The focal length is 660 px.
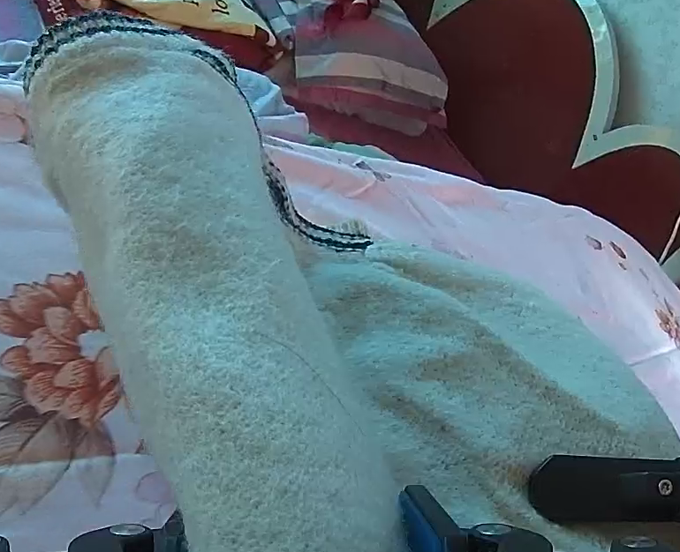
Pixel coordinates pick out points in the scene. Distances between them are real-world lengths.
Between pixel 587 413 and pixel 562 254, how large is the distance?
26.35 inches

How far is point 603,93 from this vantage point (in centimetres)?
159.8

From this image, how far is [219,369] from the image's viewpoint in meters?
0.13

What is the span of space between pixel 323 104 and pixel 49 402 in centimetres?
134.8

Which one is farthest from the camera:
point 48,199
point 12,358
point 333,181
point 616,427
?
point 333,181

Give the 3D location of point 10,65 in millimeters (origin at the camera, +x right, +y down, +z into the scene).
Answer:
(-512, -345, 919)

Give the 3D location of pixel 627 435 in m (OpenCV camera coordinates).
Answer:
(0.091, 0.048, 0.191)

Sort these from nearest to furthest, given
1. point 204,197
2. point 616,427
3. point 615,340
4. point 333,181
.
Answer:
point 204,197, point 616,427, point 333,181, point 615,340

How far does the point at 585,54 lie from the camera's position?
1.63 m

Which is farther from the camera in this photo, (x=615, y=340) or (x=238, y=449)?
(x=615, y=340)

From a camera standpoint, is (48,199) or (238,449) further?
(48,199)

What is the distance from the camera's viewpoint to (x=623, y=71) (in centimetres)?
163.9

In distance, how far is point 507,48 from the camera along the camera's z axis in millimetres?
1800

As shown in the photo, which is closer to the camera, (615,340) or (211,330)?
(211,330)

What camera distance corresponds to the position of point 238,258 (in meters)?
0.15

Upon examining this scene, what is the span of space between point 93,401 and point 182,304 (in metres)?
0.17

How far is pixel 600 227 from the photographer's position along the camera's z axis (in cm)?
103.7

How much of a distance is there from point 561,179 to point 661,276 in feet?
2.13

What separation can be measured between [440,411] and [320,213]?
14.17 inches

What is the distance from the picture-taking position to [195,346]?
0.438 ft

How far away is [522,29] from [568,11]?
154 millimetres

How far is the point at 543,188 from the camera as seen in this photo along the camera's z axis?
1.71 metres

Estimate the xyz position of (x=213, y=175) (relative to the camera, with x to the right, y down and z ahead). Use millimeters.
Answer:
(-30, -24, 157)
